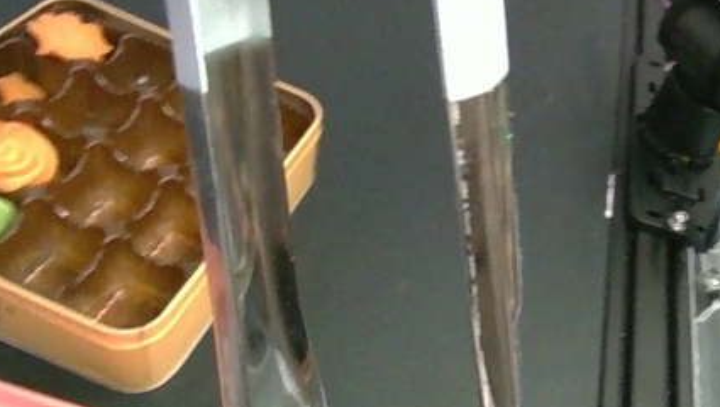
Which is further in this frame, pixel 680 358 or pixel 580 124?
pixel 580 124

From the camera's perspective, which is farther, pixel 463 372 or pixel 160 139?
pixel 160 139

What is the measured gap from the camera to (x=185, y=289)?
0.360 m

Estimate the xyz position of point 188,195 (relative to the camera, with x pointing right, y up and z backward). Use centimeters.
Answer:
(-8.6, 0.4, -40.8)

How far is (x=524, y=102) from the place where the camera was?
56.4 cm

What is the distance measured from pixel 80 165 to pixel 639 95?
16.26 inches

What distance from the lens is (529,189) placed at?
1.660ft

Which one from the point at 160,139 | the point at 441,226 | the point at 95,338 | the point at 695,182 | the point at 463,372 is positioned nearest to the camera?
the point at 95,338

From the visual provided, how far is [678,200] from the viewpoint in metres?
0.499

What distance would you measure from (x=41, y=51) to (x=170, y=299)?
0.560 ft

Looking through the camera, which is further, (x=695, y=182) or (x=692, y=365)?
(x=695, y=182)

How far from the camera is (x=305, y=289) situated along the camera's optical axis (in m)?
0.432

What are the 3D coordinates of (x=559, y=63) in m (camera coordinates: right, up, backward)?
(0.169, 0.119, -0.603)

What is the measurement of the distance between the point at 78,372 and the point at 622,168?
1.232 feet

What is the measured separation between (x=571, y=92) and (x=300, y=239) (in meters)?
0.267

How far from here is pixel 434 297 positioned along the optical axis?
17.28 inches

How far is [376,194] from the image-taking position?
483mm

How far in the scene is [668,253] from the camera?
485mm

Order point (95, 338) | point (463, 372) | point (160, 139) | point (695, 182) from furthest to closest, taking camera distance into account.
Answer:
point (695, 182) > point (160, 139) > point (463, 372) > point (95, 338)

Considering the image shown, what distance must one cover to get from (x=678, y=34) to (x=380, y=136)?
8.48 inches

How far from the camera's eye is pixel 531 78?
22.98 inches

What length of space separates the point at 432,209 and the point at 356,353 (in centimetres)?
11.6

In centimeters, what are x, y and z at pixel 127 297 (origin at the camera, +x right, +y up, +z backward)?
(-10.9, -4.5, -38.5)
